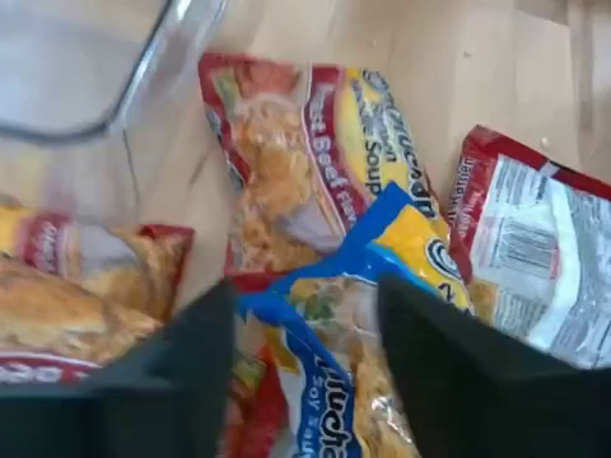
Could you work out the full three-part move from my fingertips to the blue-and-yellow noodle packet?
right 0.3 inches, down 0.9 inches, forward 1.2 inches
